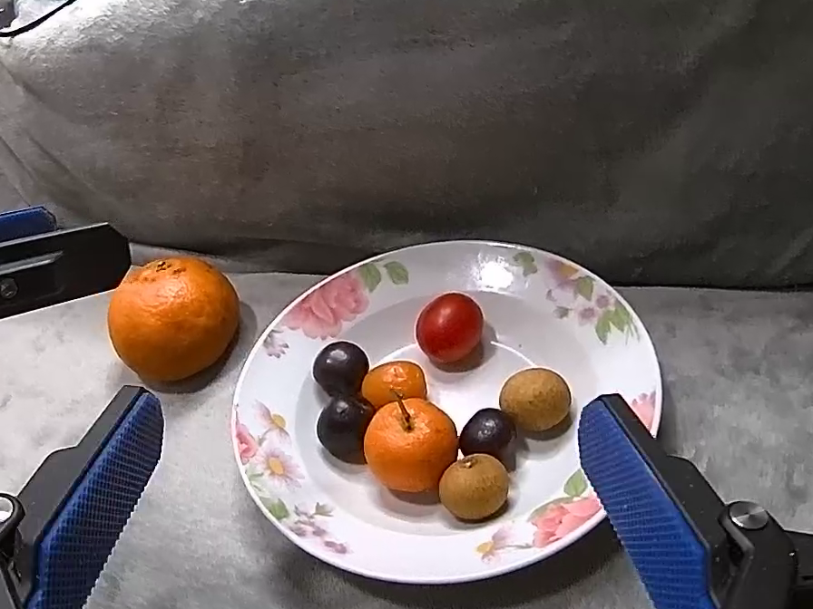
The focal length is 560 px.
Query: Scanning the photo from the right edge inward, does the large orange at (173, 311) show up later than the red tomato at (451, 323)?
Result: yes
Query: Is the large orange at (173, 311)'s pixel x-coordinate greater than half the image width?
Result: no
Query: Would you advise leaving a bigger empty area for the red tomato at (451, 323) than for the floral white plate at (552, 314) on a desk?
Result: no
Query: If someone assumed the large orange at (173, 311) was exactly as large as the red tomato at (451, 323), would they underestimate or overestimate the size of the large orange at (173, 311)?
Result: underestimate
